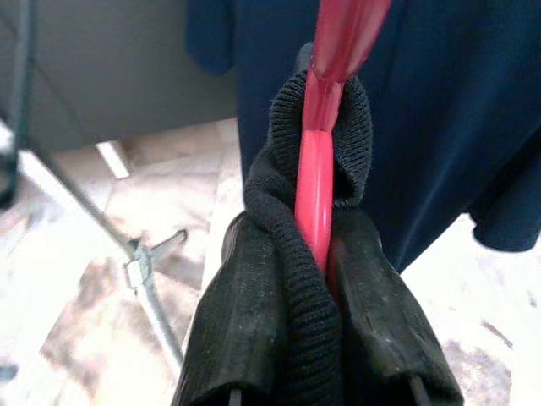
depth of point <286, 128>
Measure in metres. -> Maybe 0.085 m.
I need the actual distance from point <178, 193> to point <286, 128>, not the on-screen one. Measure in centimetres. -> They're about 83.0 cm apart.
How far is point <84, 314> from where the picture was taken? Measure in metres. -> Estimated at 0.720 m.
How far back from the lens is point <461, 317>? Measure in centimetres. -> About 65.8 cm.
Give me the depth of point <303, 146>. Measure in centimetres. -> Point <303, 146> sits about 8.1 cm away.
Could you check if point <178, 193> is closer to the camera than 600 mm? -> no
